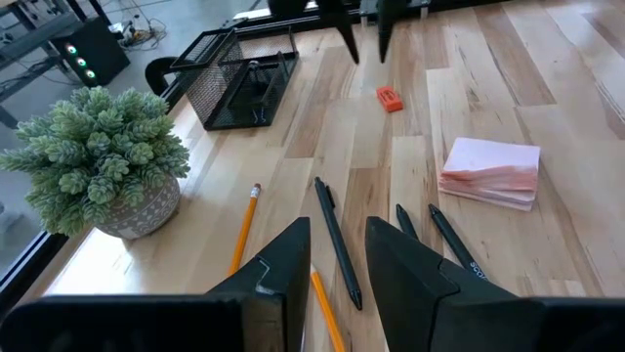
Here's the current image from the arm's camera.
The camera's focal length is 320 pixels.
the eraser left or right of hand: right
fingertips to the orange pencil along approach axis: 9.4 cm
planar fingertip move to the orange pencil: left: 0.0 cm; down: 12.3 cm
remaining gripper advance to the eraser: 32.2 cm
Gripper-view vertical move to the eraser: up
